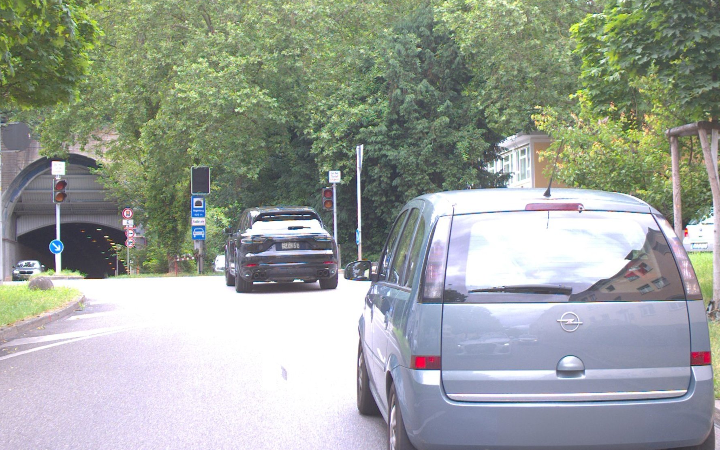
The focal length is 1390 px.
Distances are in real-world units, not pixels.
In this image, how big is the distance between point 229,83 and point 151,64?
28.7 ft

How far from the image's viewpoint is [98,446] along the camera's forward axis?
29.4 feet

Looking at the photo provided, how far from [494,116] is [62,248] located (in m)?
16.0

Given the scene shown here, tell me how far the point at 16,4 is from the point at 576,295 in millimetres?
8939

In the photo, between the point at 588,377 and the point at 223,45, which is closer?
the point at 588,377

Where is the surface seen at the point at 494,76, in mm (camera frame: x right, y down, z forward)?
(4703, -5178, 48585)

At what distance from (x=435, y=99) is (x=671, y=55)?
3253 cm

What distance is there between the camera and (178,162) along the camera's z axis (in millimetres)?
57103

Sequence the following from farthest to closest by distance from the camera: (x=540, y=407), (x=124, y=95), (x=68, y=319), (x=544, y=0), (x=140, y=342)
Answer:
(x=124, y=95), (x=544, y=0), (x=68, y=319), (x=140, y=342), (x=540, y=407)

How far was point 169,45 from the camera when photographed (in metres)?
51.8

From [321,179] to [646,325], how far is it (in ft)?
149

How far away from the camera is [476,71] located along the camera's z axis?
4893cm

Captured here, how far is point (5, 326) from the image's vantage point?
16133mm

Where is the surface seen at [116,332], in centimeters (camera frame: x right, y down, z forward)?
(-302, 133, 1721)

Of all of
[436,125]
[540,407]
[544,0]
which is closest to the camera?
[540,407]

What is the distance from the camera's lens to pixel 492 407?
20.5ft

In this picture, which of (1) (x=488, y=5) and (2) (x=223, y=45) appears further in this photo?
(2) (x=223, y=45)

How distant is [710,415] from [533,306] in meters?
0.95

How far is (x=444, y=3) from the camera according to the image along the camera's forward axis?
167 ft

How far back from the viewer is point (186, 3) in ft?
167

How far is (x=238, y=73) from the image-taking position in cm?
4837

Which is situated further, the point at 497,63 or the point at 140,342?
the point at 497,63

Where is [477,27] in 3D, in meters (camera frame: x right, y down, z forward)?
(3.94, -6.59, 46.63)
